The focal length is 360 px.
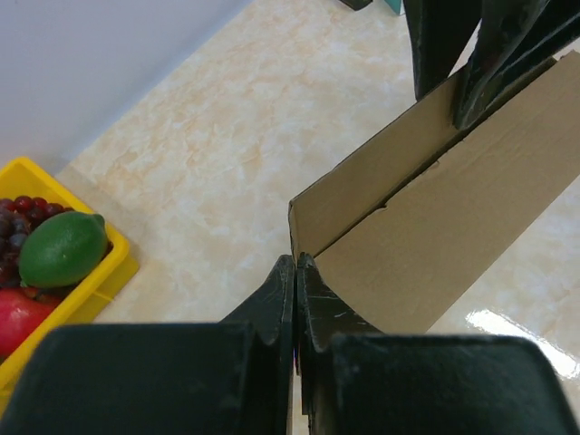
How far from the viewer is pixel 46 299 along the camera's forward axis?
37.3cm

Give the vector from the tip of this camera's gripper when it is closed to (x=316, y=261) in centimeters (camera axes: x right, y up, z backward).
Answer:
(1.0, -0.3, -3.1)

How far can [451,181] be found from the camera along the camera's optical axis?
20.0 cm

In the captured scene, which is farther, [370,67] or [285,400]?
[370,67]

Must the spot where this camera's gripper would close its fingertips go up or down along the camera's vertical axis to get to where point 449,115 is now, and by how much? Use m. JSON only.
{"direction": "up", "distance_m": 0.072}

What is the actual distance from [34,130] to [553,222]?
67.4 centimetres

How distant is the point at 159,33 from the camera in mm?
577

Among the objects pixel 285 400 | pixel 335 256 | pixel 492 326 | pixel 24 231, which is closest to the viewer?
pixel 285 400

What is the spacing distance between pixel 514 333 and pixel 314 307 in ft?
1.097

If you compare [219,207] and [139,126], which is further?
[139,126]

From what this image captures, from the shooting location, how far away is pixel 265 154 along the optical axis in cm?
48.7

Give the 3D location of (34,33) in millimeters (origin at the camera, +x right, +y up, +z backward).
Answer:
(-331, 234, -446)

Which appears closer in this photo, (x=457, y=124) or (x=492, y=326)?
(x=457, y=124)

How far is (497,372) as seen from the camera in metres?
0.031

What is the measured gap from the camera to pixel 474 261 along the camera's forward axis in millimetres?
184

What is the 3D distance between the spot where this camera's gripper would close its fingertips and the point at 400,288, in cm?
6.2

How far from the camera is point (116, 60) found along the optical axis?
542mm

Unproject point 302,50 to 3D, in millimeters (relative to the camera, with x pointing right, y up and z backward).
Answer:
(13, 276, -579)

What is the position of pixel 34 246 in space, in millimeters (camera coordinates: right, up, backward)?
(-247, -27, -333)

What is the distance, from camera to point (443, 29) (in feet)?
0.522

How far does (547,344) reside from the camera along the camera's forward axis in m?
0.328

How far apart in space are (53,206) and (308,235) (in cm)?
42.4

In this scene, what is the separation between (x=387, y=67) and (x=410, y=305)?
0.453m

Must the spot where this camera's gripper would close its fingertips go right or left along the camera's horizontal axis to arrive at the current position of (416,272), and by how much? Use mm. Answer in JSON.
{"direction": "right", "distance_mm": 62}

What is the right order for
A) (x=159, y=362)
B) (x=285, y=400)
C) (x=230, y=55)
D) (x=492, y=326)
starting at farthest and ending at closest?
(x=230, y=55), (x=492, y=326), (x=285, y=400), (x=159, y=362)

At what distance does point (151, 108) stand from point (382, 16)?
1.351 feet

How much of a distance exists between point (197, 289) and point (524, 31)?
377 mm
